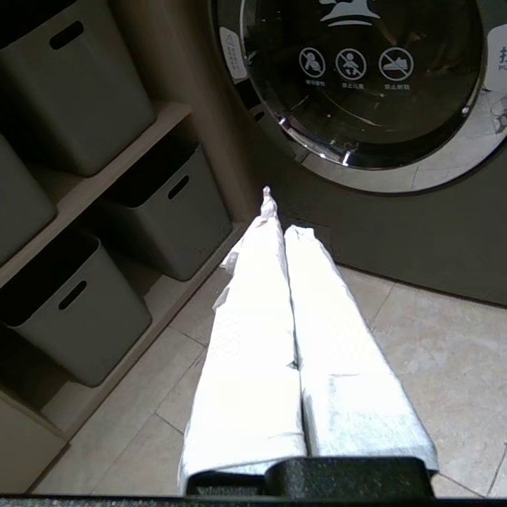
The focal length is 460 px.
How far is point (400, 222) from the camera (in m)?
0.960
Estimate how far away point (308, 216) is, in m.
1.127
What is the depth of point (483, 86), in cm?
65.6
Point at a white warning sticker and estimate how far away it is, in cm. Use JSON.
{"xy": [232, 51], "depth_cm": 88.2}
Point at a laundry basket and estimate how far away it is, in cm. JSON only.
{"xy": [69, 303], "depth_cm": 103.8}
